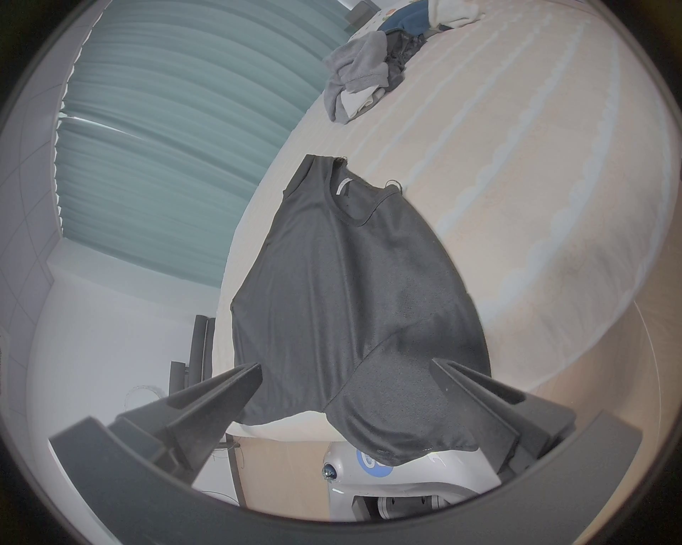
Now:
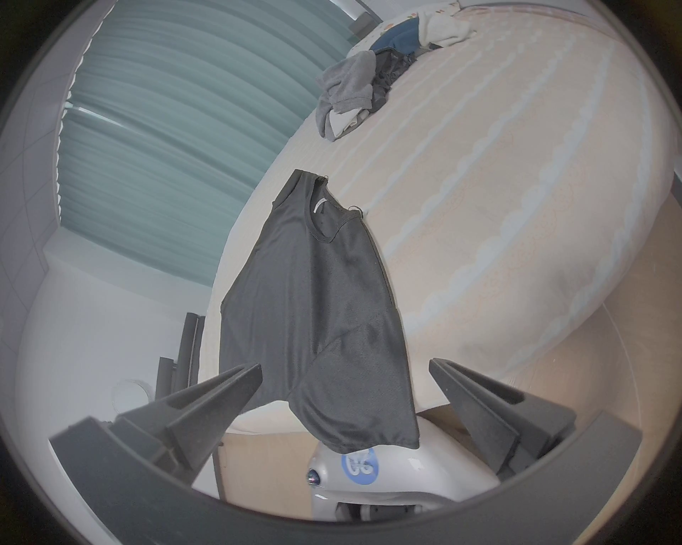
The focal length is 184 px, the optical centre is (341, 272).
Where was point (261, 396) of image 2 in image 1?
[289, 405]
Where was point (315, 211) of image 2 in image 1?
[339, 193]
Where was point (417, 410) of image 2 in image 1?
hidden
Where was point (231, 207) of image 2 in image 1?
[235, 206]
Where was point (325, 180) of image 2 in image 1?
[344, 161]
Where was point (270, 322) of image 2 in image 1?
[293, 321]
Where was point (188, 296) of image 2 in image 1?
[196, 299]
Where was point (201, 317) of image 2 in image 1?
[211, 319]
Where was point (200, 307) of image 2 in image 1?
[209, 309]
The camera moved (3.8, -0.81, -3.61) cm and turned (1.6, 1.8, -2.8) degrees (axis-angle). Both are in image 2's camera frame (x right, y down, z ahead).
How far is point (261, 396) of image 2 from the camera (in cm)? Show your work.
Same point in image 1: (289, 405)
Lens distortion: too large to triangulate
Depth ≈ 26.7 cm
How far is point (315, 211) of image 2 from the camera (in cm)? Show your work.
Same point in image 1: (339, 193)
Lens distortion: small
With the camera's turn undone = (339, 193) rotated by (-1.6, -1.8, 2.8) degrees = (337, 199)
Disparity in x = 337 - 315 = 22 px
Pixels from centre = 337 - 341 = -4 px
Depth = (focal length × move right - pixels from centre × move ahead) / disparity = (184 × 3.8 - (-4) × (-3.61)) / 22 = (699.2 - 14.44) / 22 = 684.76 / 22 = 31.1 cm
